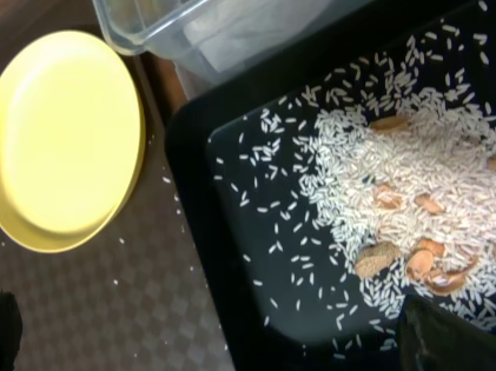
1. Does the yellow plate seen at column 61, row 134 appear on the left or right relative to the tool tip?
left
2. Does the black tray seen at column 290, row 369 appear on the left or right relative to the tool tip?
right
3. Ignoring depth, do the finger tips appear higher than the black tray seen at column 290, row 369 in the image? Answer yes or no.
yes
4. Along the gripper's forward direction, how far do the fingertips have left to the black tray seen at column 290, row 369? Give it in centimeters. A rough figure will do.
10
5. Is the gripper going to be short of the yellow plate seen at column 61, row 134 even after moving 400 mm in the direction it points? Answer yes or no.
no
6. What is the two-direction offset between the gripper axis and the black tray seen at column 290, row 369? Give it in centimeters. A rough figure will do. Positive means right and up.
5, -13
